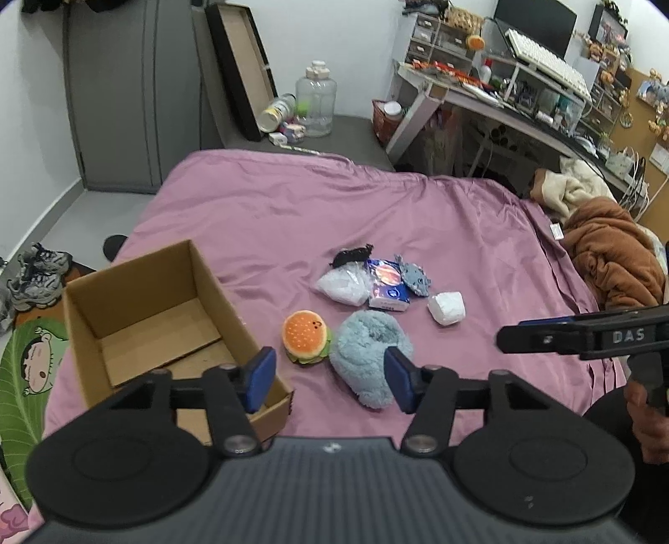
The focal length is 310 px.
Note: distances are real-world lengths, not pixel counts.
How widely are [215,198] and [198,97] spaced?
2.678 feet

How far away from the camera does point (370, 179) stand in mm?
636

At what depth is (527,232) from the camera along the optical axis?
1.980 feet

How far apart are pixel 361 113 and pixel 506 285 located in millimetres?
872

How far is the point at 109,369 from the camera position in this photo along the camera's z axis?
27.5 centimetres

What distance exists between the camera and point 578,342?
0.135 m

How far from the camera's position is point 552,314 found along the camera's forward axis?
0.462 meters

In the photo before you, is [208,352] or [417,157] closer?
[208,352]

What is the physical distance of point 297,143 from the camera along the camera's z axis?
0.812 metres

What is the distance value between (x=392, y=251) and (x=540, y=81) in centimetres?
108.4

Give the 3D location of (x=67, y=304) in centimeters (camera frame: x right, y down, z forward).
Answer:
(-25.7, 2.5, 22.1)

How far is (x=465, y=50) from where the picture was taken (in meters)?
0.724

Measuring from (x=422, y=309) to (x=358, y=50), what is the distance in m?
0.964

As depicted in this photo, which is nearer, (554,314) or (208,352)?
(208,352)

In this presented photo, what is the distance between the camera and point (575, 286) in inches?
19.71

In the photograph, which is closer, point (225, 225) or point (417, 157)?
point (225, 225)

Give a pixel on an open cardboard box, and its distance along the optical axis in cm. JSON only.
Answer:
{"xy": [138, 318], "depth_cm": 32.3}

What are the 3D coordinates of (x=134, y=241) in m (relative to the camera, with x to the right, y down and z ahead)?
(-0.305, -0.058, 0.413)
